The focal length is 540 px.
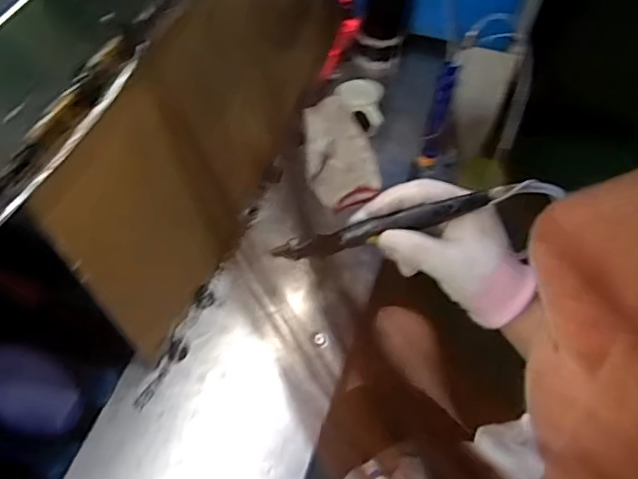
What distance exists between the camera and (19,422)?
0.62 metres

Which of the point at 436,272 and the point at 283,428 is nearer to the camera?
the point at 436,272

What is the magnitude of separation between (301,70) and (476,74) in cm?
36.2

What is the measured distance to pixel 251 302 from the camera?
673mm

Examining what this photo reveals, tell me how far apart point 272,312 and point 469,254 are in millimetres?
353

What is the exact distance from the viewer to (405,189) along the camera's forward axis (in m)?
0.36

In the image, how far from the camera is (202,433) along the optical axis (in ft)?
1.90

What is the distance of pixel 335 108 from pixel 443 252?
480mm

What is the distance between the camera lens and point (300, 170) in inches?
29.98

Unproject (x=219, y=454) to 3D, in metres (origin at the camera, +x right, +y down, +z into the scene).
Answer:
(-0.105, 0.226, 0.569)

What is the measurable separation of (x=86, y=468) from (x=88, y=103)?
385 millimetres

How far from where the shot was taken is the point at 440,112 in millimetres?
754

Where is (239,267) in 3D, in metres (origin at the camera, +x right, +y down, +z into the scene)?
(-0.104, 0.036, 0.702)

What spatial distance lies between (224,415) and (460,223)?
36.3cm

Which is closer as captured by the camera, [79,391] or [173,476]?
[173,476]

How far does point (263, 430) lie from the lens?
23.21 inches

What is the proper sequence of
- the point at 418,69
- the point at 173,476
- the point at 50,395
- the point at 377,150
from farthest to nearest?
the point at 418,69 → the point at 377,150 → the point at 50,395 → the point at 173,476

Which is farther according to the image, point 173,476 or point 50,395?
point 50,395

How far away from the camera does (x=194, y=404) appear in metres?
0.60

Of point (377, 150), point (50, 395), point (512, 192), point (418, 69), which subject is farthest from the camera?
point (418, 69)

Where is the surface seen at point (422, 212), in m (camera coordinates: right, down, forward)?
(0.069, -0.018, 0.358)

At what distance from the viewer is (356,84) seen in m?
0.81

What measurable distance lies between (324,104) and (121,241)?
0.35 metres
